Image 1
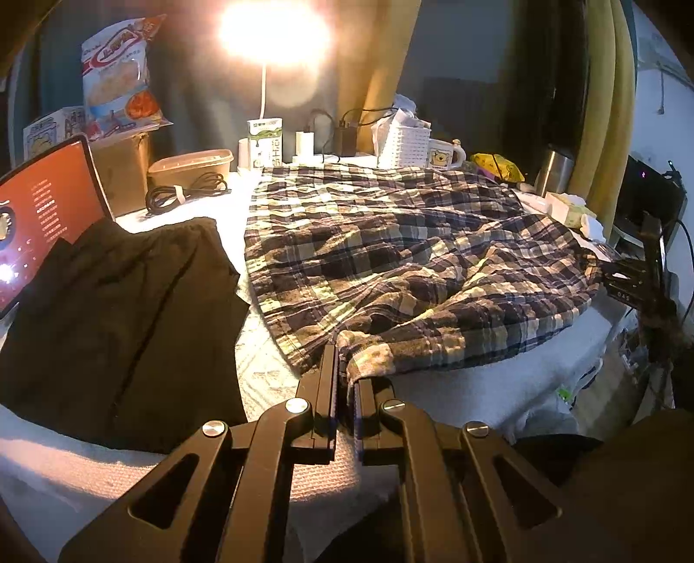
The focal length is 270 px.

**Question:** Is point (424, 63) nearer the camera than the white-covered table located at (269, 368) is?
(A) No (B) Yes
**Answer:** (A) No

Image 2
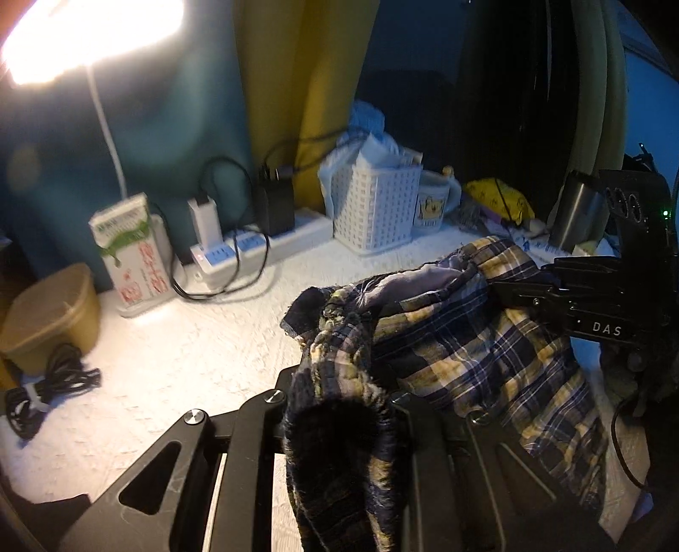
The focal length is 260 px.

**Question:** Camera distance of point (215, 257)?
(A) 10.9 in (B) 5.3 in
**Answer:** (A) 10.9 in

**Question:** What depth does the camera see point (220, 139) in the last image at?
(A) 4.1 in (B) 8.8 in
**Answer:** (B) 8.8 in

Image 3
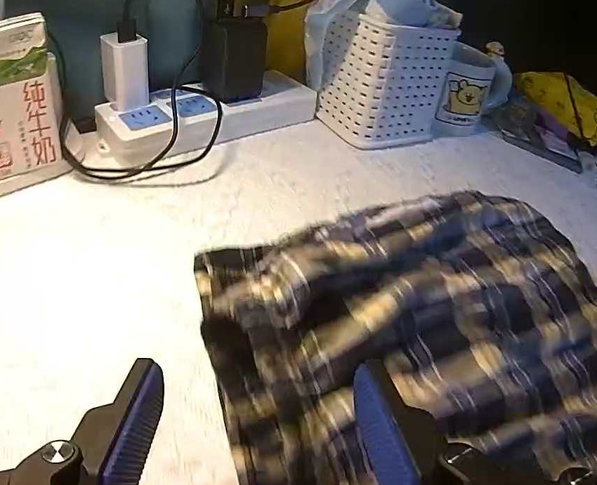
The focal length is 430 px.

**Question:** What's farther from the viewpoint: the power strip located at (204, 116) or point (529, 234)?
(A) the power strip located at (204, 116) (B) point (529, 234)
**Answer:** (A) the power strip located at (204, 116)

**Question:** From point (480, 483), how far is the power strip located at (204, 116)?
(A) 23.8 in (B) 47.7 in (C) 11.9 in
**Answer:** (C) 11.9 in

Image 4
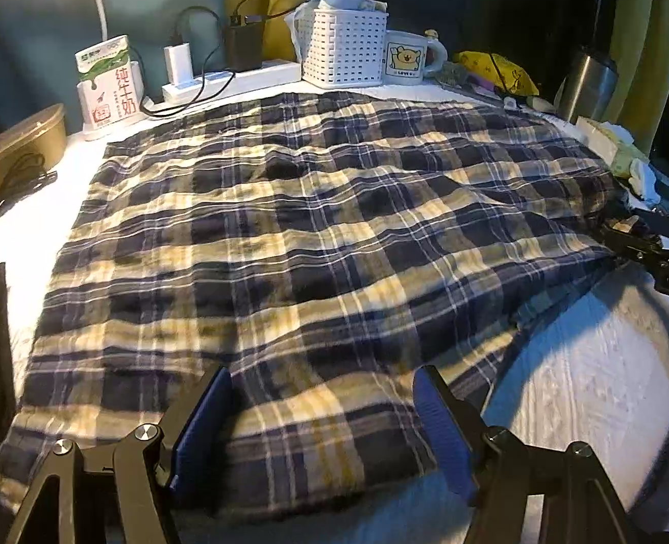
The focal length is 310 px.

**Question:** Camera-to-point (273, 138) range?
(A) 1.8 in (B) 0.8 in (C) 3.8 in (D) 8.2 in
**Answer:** (D) 8.2 in

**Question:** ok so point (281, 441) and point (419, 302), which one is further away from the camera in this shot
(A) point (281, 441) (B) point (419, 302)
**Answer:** (B) point (419, 302)

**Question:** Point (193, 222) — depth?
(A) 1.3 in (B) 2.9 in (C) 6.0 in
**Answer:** (C) 6.0 in

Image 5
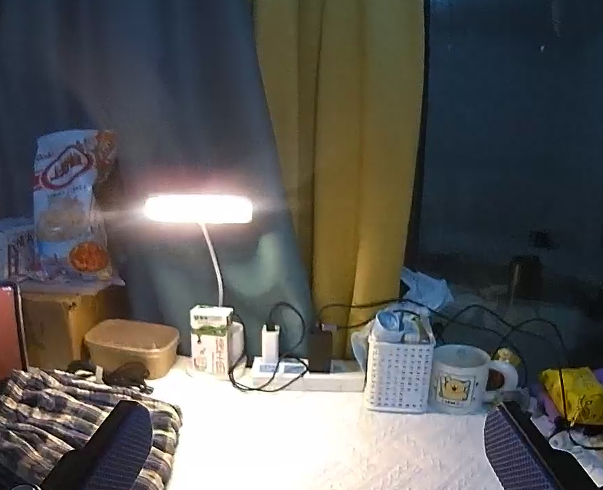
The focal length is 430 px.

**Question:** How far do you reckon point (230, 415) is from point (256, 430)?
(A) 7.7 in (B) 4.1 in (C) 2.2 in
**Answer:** (C) 2.2 in

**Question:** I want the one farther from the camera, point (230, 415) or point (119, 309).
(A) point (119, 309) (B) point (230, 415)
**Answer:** (A) point (119, 309)

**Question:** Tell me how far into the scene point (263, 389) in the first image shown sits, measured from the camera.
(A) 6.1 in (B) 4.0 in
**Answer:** (A) 6.1 in

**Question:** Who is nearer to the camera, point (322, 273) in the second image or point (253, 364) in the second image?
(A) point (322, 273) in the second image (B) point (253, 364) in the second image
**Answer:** (B) point (253, 364) in the second image

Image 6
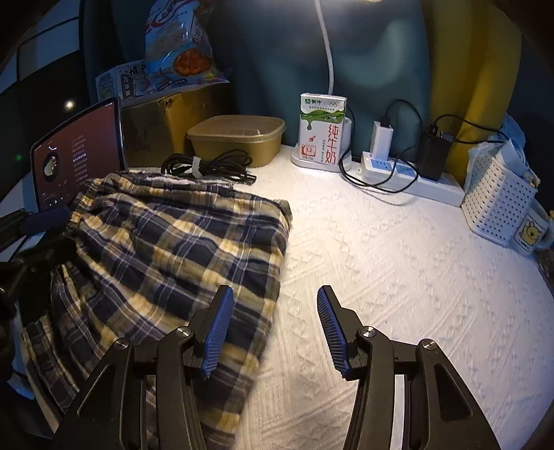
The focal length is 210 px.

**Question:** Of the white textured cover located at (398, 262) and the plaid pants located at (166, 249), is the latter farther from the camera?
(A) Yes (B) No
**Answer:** (B) No

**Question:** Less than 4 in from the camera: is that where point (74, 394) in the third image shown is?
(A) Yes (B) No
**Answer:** (B) No

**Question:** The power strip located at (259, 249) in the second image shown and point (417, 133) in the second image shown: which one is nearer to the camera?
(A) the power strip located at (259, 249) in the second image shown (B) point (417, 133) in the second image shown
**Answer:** (A) the power strip located at (259, 249) in the second image shown

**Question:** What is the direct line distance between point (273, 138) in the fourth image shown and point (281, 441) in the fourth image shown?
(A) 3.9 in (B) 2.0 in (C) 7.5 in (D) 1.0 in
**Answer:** (C) 7.5 in

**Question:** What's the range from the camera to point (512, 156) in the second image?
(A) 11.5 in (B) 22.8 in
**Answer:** (B) 22.8 in

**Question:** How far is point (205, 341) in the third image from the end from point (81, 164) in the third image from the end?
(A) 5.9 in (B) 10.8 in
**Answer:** (B) 10.8 in

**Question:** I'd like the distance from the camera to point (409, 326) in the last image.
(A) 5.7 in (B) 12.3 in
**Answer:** (A) 5.7 in

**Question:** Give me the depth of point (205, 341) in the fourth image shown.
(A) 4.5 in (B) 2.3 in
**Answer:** (A) 4.5 in

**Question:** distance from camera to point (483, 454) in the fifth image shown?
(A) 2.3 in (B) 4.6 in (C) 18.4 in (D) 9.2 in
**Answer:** (C) 18.4 in

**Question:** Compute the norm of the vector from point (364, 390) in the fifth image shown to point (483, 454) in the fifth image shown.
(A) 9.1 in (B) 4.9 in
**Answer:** (A) 9.1 in

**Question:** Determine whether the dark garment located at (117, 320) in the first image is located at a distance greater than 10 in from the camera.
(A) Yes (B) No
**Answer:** (B) No

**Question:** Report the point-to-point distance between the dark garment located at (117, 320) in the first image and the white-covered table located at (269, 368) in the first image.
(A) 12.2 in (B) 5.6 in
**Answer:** (B) 5.6 in

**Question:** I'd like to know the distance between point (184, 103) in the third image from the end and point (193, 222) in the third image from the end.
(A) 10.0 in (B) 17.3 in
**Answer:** (A) 10.0 in

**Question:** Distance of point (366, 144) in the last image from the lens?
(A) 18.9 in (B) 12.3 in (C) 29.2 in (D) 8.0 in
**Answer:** (B) 12.3 in

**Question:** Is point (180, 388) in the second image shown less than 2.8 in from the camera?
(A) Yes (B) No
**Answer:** (B) No

